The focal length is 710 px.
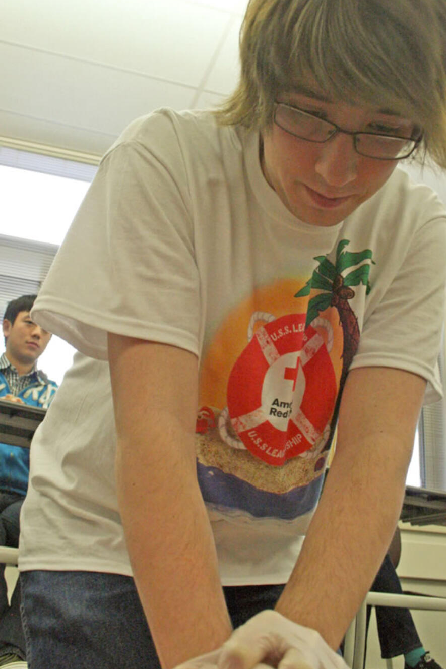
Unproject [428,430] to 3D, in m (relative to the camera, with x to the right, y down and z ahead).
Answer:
(1.24, 0.58, 4.39)

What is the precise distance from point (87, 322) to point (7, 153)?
3716 millimetres

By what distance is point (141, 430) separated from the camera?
0.65 meters

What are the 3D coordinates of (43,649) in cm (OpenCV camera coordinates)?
(-19, 32, 76)

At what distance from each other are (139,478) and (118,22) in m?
2.95

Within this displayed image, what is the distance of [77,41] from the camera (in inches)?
127

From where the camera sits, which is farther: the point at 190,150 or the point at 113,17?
the point at 113,17

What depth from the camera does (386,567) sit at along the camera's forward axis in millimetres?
2507

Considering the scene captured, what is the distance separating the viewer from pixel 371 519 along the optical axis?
0.71 meters

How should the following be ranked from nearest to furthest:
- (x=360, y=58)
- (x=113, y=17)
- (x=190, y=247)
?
(x=360, y=58) → (x=190, y=247) → (x=113, y=17)

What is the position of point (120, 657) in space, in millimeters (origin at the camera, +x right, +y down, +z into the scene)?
(-103, 322, 739)

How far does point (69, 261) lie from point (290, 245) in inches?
10.3

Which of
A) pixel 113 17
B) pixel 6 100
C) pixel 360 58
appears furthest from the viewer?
pixel 6 100

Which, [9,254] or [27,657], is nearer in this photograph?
[27,657]

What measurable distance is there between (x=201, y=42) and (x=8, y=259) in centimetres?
158

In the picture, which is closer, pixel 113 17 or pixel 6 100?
pixel 113 17

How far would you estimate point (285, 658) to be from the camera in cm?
46

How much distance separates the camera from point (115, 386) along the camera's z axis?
0.70 m

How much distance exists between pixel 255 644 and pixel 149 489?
197 mm

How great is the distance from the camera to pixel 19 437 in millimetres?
1981

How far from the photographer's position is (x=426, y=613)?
149 inches

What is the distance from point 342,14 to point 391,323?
361 mm

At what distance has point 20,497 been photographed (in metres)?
2.52
